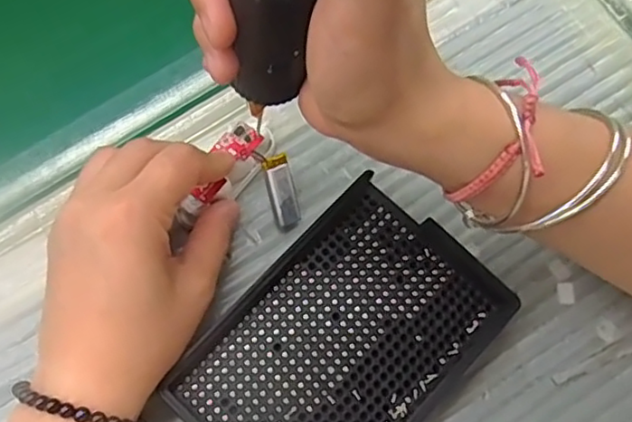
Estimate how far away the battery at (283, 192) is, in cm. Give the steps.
Edges: (273, 155), (291, 229)
Actual size ~ 3.6 cm
Size in the image = sqrt((291 - 273)**2 + (229 - 155)**2) = 76 px
Focal length ~ 620 px
Distance from the camera = focal length * actual size / size in the image = 620 * 3.6 / 76 = 29.4 cm
